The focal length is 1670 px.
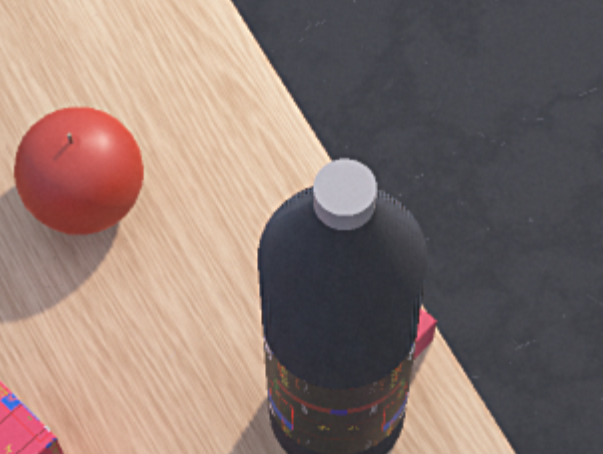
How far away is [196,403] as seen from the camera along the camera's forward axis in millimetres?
1074

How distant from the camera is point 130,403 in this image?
1074mm

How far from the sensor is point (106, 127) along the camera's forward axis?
1.081m

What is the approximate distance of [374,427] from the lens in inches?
38.80

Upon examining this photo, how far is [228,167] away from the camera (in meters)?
1.149

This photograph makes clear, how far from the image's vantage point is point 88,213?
107.4 cm

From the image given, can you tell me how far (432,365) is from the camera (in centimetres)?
108.4

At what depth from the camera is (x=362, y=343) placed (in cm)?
85.5

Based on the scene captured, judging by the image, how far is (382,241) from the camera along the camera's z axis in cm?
82.0
